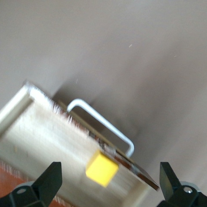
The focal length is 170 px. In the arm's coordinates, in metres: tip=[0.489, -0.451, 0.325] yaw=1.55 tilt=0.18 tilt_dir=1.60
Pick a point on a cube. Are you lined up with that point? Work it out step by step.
Cube: at (102, 169)
Going straight down, the gripper lands at: (98, 118)
Gap right in the picture ~ 0.000 m
Gap up in the picture ~ -0.079 m
Picture right, in the arm's axes = (cos(yaw), sin(yaw)) = (cos(1.55), sin(1.55)) = (0.021, 1.000)
Picture up, in the arm's axes = (-sin(yaw), cos(yaw)) = (-1.000, 0.021)
Move = gap right * picture right + gap up * picture up = 0.000 * (0.021, 1.000) + (-0.079) * (-1.000, 0.021) = (0.079, -0.002) m
New position = tip + move = (0.489, -0.451) + (0.079, -0.002) = (0.568, -0.453) m
Distance to move = sqrt(0.079**2 + (-0.002)**2) = 0.079 m
Lined up (within 0.02 m)? 0.079 >= 0.02, so no
